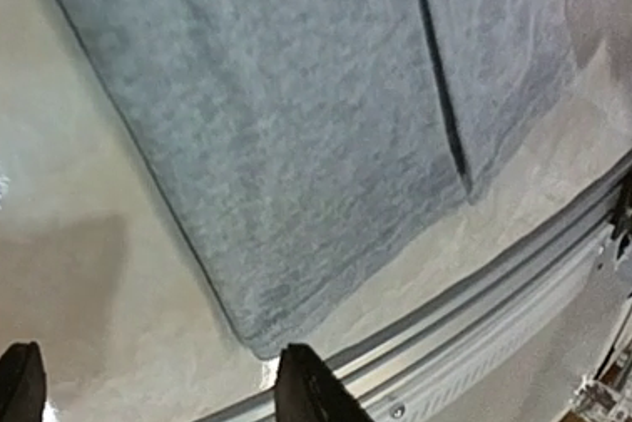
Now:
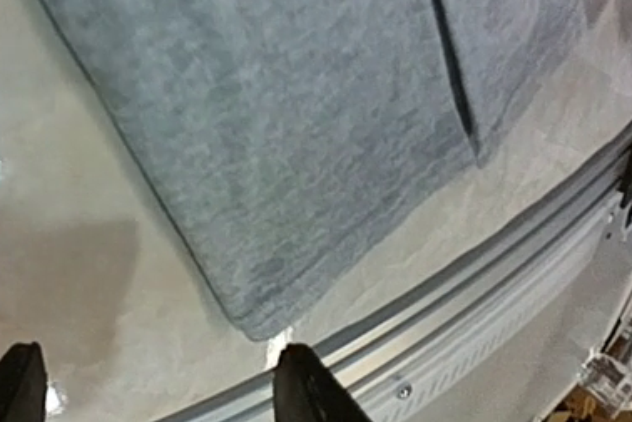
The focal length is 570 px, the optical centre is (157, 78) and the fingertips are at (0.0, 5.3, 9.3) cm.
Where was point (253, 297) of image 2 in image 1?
[262, 319]
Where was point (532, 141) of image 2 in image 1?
[523, 179]
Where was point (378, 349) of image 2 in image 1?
[374, 370]
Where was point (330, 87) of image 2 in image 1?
[337, 135]
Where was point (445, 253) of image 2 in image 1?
[439, 282]
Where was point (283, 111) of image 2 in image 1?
[294, 156]
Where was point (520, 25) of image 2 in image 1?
[513, 74]
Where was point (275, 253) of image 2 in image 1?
[282, 280]
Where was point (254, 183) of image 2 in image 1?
[267, 219]
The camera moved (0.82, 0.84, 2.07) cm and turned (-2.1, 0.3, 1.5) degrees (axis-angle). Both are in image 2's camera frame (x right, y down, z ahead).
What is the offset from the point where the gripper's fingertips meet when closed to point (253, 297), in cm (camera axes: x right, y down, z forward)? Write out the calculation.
Match in image 1: (262, 319)
Lens distortion: too large to triangulate
Depth ≈ 19.2 cm
Right of the camera ≈ 3.4 cm
Down from the camera ≈ 7.8 cm
From the fingertips = (right, down, depth) - fingertips = (3.4, 7.8, 19.2) - (0.0, 5.3, 9.3) = (3.4, 2.5, 9.9) cm
Between the fingers? no
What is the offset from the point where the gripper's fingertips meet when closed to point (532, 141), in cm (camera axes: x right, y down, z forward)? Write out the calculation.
Match in image 1: (523, 179)
Lens distortion: too large to triangulate
Depth ≈ 25.9 cm
Right of the camera ≈ 20.1 cm
Down from the camera ≈ 3.4 cm
From the fingertips = (right, down, depth) - fingertips = (20.1, 3.4, 25.9) - (0.0, 5.3, 9.3) = (20.1, -1.9, 16.6) cm
Between the fingers? no
